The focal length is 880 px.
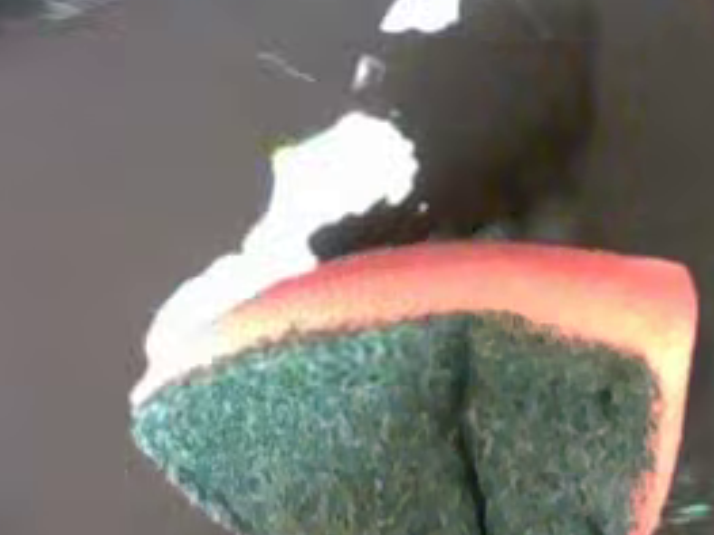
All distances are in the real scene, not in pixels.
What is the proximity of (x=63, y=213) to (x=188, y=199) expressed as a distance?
0.02m

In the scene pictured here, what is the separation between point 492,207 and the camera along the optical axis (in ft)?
0.41

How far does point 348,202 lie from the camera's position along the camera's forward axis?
12.6cm

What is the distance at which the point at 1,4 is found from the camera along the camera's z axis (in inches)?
4.90

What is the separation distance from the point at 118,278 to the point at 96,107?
0.02 meters

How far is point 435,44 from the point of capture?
121mm

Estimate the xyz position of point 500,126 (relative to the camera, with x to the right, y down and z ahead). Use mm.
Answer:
(20, -19, 122)

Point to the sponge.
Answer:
(416, 490)

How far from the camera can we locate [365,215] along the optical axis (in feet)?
0.41

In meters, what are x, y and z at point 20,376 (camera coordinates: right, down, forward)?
(-0.049, 0.016, 0.136)

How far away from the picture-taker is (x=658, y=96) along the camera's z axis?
0.12m

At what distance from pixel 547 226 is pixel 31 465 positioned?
0.09 meters

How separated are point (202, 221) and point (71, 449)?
4.1cm

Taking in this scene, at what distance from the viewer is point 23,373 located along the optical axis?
136 mm

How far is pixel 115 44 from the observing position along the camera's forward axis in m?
0.13
